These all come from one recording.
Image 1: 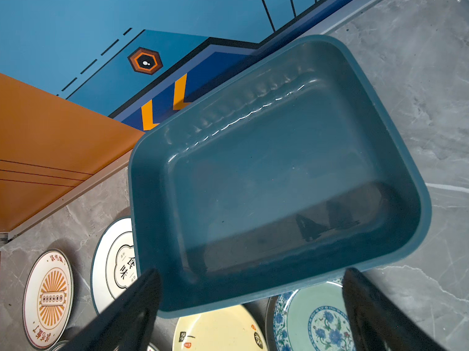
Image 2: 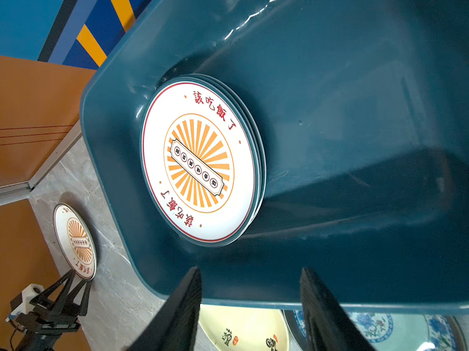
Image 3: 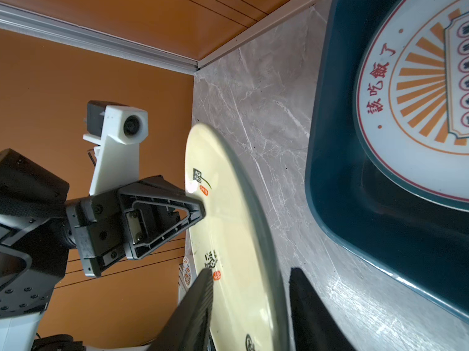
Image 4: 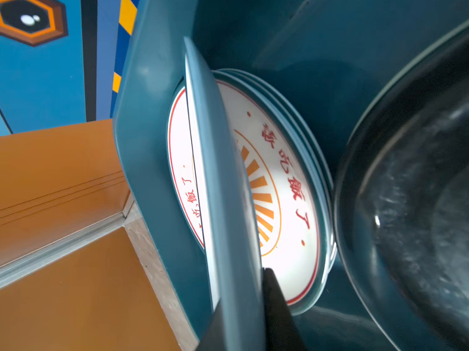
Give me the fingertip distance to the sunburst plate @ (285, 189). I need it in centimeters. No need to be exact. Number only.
5
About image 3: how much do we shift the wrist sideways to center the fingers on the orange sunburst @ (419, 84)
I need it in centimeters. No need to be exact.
15 to the right
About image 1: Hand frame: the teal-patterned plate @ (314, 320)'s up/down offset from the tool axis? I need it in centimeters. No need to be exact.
19 down
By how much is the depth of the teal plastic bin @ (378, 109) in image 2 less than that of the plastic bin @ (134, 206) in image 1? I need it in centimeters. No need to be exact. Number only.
15
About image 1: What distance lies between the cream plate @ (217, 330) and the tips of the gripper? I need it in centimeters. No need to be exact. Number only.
27
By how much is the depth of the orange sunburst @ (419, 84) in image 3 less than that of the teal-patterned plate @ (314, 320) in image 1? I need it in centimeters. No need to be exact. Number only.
8
